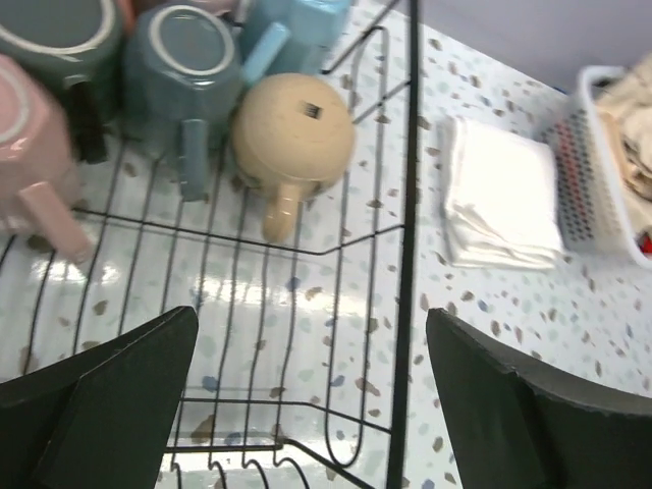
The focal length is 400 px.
### A gripper heading camera-right to come level with the pink mug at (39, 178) halts here. Which error is this, overshot or stopped short?
Overshot

### In a horizontally mirrored copy of this shot, the pink mug sits on which side of the blue handle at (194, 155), right or left?
Right

### If this photo were printed as a transparency, would the blue handle appear on the left or right when viewed face-down?
Right

